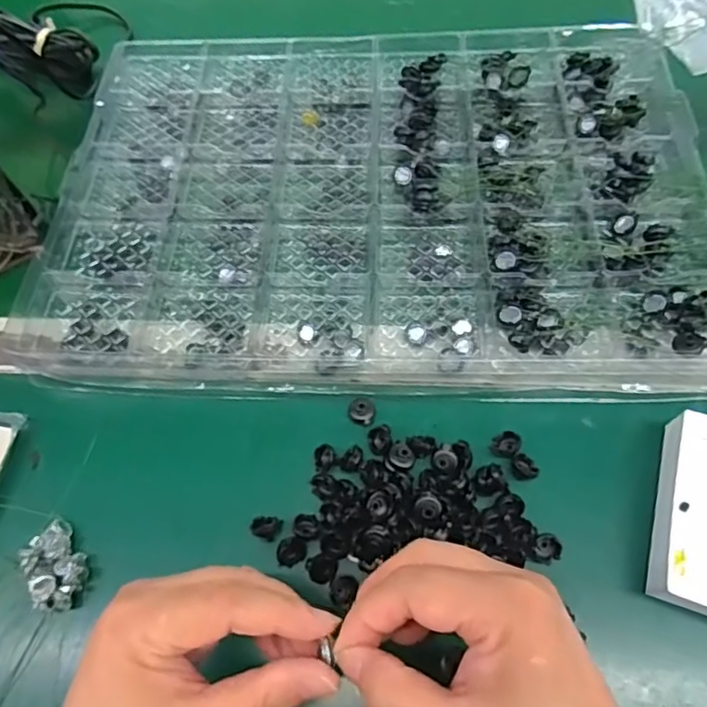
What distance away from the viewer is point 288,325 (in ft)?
1.179

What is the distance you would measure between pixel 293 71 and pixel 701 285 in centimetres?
34.8

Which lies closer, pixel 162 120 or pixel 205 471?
pixel 205 471

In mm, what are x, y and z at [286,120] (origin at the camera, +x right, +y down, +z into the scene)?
(-53, -184, 450)

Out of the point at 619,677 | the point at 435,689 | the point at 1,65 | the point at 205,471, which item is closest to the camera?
the point at 435,689

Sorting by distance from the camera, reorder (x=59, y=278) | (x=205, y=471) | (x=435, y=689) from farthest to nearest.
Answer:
(x=59, y=278) → (x=205, y=471) → (x=435, y=689)

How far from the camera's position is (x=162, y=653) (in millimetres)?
196

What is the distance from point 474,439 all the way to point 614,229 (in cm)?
17.3

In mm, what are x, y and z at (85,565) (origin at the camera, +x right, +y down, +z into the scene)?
(-148, 117, 312)

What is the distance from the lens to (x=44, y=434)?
351 mm

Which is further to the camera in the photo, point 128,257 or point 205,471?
point 128,257

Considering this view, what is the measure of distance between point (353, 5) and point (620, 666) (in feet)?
1.900

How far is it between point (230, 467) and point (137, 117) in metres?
0.309

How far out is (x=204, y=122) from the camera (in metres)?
0.453

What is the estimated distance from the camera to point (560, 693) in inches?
6.65

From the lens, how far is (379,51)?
46.8cm

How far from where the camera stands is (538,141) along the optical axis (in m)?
0.426

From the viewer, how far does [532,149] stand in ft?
1.397

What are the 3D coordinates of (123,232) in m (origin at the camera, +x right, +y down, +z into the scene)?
(-0.162, -0.085, 0.399)

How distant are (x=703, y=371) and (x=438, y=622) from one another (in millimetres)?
234

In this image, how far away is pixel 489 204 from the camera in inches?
15.40

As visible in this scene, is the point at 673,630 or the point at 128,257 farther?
the point at 128,257

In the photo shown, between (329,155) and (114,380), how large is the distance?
0.229m
